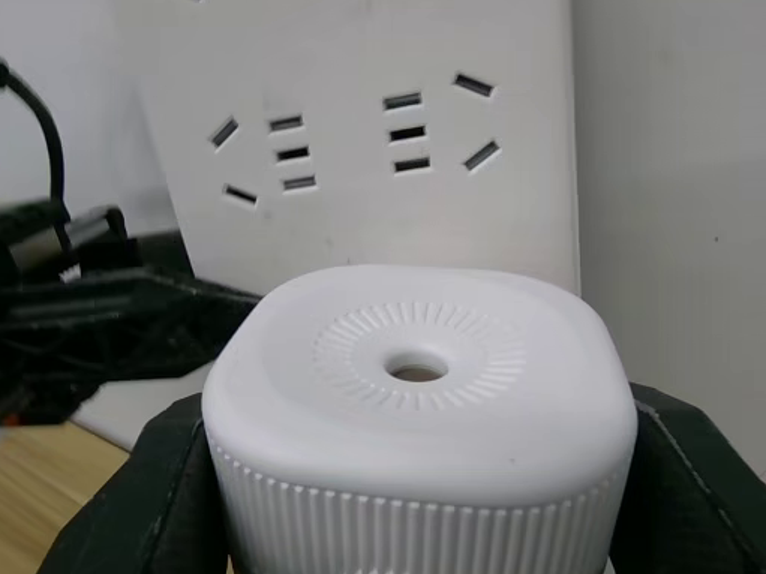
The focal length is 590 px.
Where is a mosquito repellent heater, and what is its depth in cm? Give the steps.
Pixel: (420, 427)
Edges: (218, 472), (621, 493)
Size in the image = sqrt((621 - 218)**2 + (493 - 472)**2) = 404 px
Actual size ~ 4.8 cm
Distance from the camera = focal length * actual size / size in the image = 590 * 4.8 / 404 = 7.0 cm
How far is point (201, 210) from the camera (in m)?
0.13
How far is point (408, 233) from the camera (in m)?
0.12
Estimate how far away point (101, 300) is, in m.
0.13
